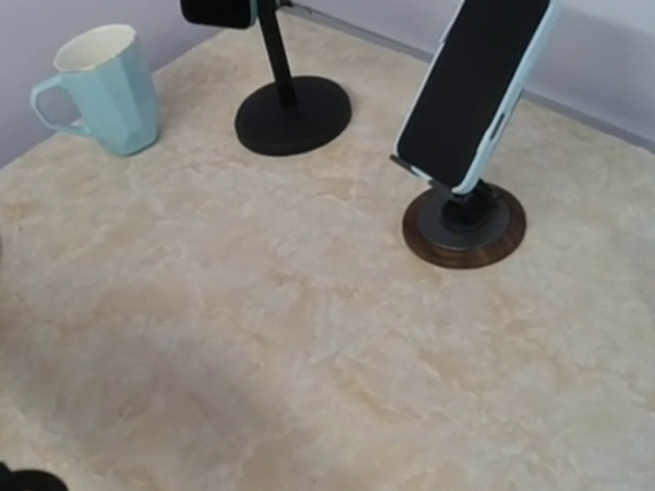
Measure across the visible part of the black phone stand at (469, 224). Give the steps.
Physical size: about 9.3 cm
Opposite edges: (403, 224), (525, 224)
Apparent size = 525 - 403 = 122 px
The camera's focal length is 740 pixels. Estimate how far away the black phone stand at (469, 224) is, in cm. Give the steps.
Depth = focal length * physical size / apparent size = 740 * 9.3 / 122 = 56.4 cm
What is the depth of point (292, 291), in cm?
55.4
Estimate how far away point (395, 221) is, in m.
0.580
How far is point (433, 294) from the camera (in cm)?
52.0
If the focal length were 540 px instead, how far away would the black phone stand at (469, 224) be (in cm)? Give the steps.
Depth = focal length * physical size / apparent size = 540 * 9.3 / 122 = 41.2 cm
